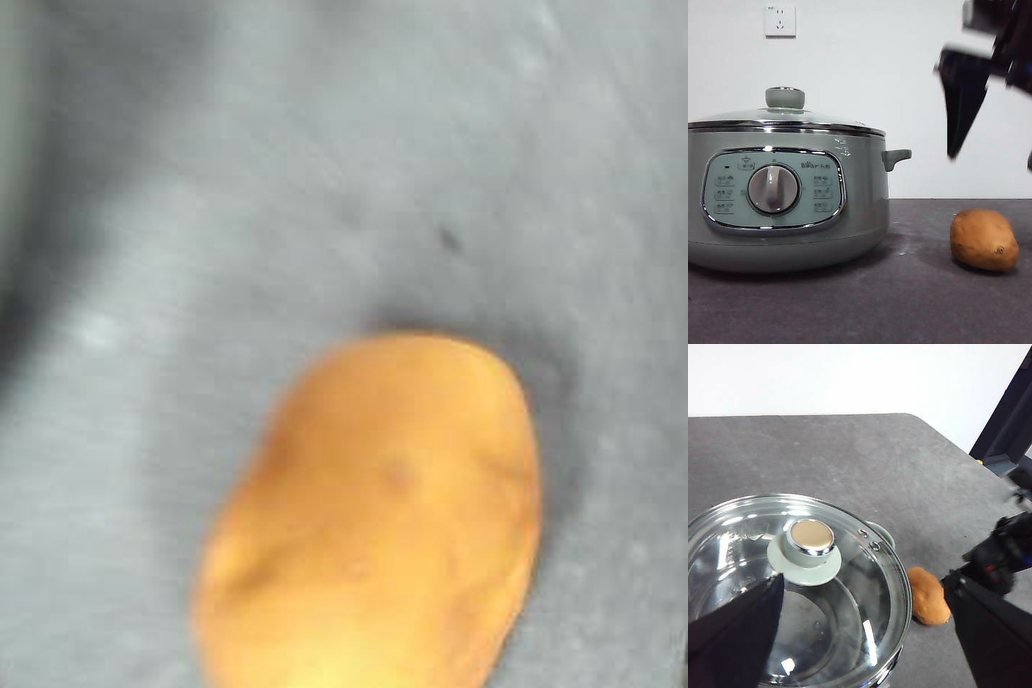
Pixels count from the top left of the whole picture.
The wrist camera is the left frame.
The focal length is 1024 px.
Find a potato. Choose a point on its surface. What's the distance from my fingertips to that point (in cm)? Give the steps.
Where the fingertips would meet: pixel (340, 644), depth ≈ 13.4 cm
Potato: pixel (372, 561), depth ≈ 18.3 cm
Ahead = object depth - fingertip depth = 18.3 - 13.4 = 4.9 cm
Right of the fingertips ≈ 0.6 cm
Down from the fingertips ≈ -0.5 cm
Straight-line distance = √(ahead² + right² + down²) = √(4.9² + 0.6² + (-0.5)²) = 5.0 cm
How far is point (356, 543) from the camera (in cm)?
18.4
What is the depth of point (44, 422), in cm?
25.1
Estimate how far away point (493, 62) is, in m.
0.249
